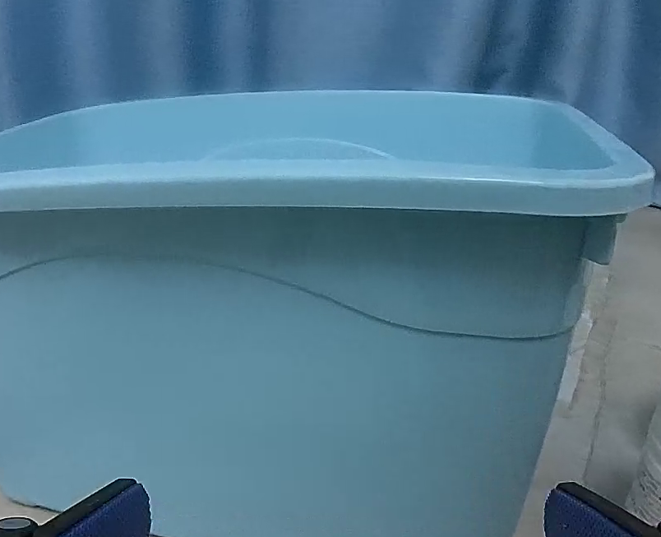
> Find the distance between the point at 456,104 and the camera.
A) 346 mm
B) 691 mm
A
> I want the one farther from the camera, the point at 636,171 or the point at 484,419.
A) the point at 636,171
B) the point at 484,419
B
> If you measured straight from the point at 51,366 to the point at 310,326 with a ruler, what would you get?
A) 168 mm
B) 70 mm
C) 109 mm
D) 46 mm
C
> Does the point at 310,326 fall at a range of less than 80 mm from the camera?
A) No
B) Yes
A
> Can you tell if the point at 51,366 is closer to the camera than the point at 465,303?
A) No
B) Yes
A
